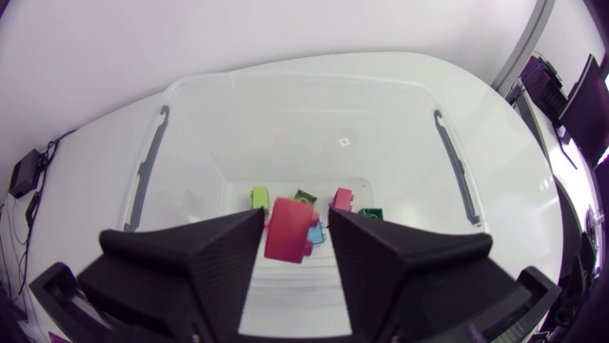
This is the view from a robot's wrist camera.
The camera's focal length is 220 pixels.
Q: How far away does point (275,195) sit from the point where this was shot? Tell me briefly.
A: 31.4 cm.
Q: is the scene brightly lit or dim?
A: brightly lit
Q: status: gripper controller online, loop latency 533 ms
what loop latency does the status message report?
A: 533 ms
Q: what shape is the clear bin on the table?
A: it's roughly rectangular with rounded corners.
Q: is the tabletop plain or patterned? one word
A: plain
